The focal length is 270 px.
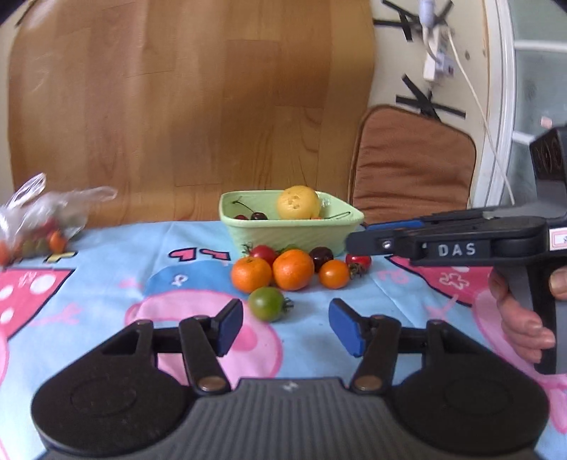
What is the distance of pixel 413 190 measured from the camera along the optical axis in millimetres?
527

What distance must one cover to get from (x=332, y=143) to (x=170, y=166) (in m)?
0.299

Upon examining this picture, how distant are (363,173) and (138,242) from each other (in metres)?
0.415

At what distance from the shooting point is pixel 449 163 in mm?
526

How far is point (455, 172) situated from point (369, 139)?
26.8 cm

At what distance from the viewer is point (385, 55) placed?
0.405 metres

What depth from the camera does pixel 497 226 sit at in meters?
0.102

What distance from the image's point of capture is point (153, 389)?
5.1 cm

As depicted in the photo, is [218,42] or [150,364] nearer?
[150,364]

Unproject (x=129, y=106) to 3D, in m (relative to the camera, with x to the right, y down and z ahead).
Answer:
(-0.273, -0.234, 0.344)

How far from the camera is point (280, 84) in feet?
1.256

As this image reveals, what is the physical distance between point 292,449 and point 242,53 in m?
0.469

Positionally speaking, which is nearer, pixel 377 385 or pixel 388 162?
pixel 377 385

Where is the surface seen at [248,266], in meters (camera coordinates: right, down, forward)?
(-0.037, 0.021, 0.238)

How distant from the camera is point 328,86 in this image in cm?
39.9

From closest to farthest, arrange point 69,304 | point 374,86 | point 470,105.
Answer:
1. point 69,304
2. point 374,86
3. point 470,105

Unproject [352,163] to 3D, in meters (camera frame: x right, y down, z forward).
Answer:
(0.121, -0.156, 0.487)

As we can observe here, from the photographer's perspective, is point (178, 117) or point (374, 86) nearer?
point (178, 117)

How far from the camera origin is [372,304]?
0.238 metres

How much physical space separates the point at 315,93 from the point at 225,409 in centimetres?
46.7

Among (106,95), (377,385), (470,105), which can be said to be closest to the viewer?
(377,385)

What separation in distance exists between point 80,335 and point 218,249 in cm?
19.8

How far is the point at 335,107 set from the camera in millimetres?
428
